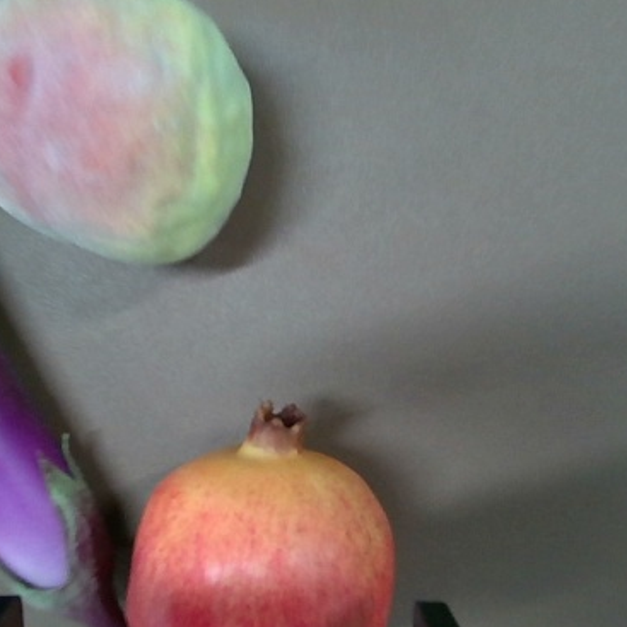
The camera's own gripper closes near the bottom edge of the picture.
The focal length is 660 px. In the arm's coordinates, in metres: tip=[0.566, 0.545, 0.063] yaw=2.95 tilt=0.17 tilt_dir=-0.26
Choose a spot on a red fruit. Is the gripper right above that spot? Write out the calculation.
Red fruit: pixel (262, 583)
Going straight down, the gripper lands at: (223, 614)
Error right in the image ≈ 0.010 m
Error up in the image ≈ 0.011 m
Image right, in the arm's axes = (cos(yaw), sin(yaw)) = (cos(2.95), sin(2.95)) = (-0.982, 0.190)
Image up, in the arm's axes = (-sin(yaw), cos(yaw)) = (-0.190, -0.982)
Move = error right · image right + error up · image up = 0.010 · (-0.982, 0.190) + 0.011 · (-0.190, -0.982) = (-0.012, -0.009) m
Target = tip + move = (0.566, 0.545) + (-0.012, -0.009) = (0.554, 0.536) m
Distance to move = √((-0.012)² + (-0.009)²) = 0.015 m
Lined up (within 0.02 m)? 0.015 < 0.02, so yes
